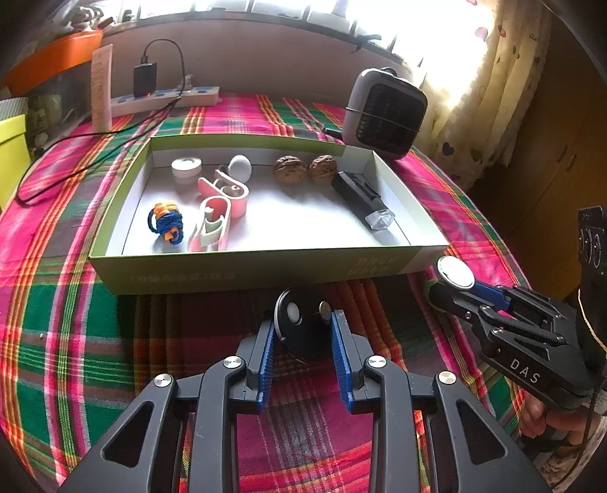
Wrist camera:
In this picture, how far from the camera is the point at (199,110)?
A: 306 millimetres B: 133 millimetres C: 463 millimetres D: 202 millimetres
A: 306 millimetres
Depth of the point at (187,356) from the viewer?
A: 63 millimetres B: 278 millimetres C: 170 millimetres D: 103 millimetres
D: 103 millimetres
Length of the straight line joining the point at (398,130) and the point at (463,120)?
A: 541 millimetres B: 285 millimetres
A: 541 millimetres
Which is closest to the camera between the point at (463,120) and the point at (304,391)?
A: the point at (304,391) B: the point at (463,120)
A: the point at (304,391)
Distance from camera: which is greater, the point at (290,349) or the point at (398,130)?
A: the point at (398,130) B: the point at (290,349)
A: the point at (398,130)
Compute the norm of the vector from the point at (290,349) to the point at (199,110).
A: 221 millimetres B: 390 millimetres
B: 390 millimetres
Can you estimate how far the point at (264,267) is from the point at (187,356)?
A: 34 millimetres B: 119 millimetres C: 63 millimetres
C: 63 millimetres
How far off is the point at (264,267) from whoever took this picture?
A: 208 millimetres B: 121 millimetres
B: 121 millimetres
